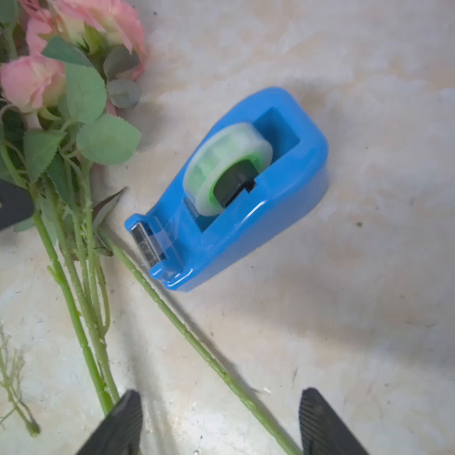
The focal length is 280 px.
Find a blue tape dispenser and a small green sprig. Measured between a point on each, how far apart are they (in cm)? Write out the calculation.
Blue tape dispenser: at (250, 182), depth ≈ 13.1 cm
Small green sprig: at (10, 358), depth ≈ 21.9 cm
Gap in the image plane ≈ 21.6 cm
Depth gap = 21.9 − 13.1 = 8.8 cm
Distance = √(gap in the image plane² + depth gap²) = √(21.6² + 8.8²) = 23.3 cm
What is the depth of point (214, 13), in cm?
20.2
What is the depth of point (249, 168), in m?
0.13
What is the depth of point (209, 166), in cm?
13.0
